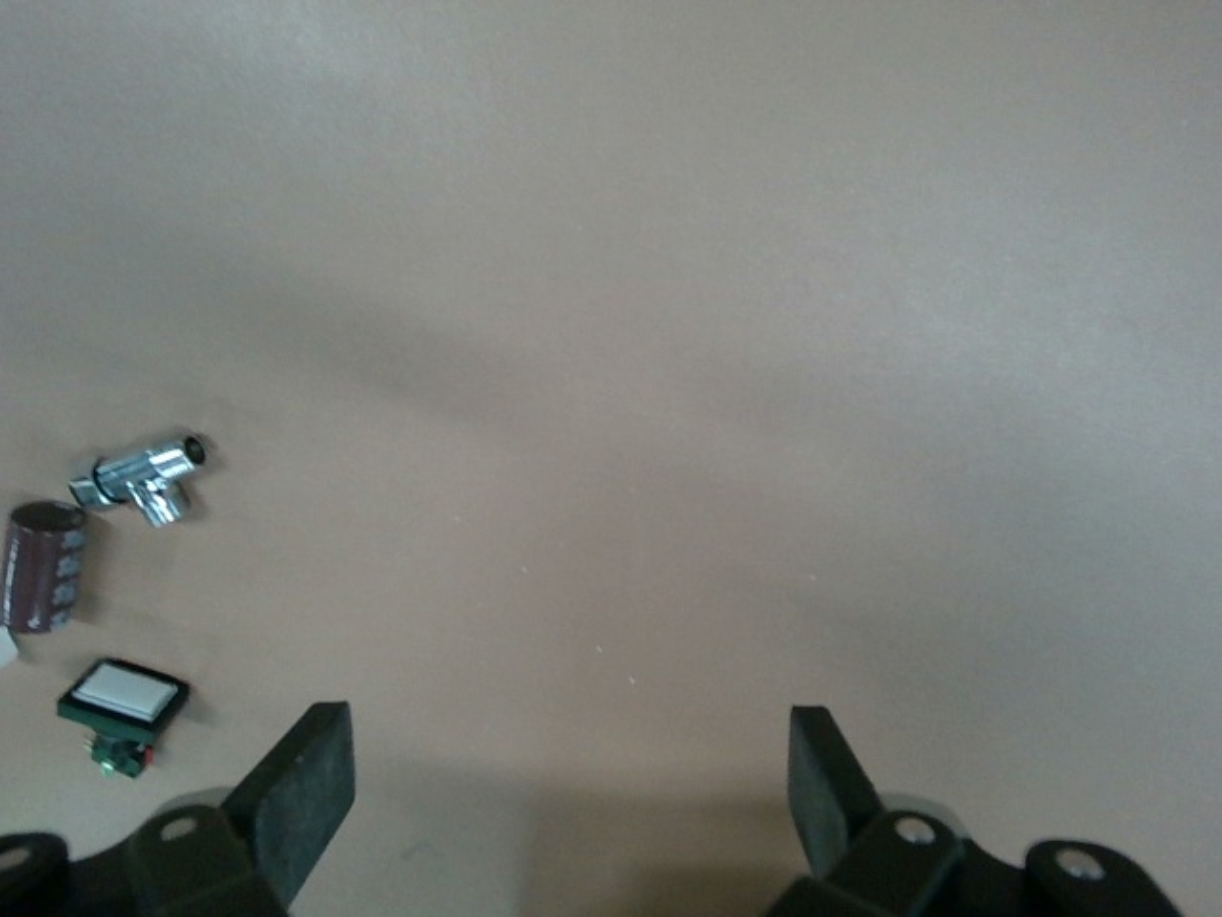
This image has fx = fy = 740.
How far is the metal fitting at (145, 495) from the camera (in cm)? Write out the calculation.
True size: about 3.7 cm
Opposite edges: (132, 451), (155, 525)
Size in the image = sqrt((155 - 132)^2 + (525 - 451)^2) = 77 px
Distance = focal length * true size / size in the image = 740 * 3.7 / 77 = 35.6 cm
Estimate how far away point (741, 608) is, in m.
0.382
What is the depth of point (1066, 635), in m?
0.385
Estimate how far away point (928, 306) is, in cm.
33.2
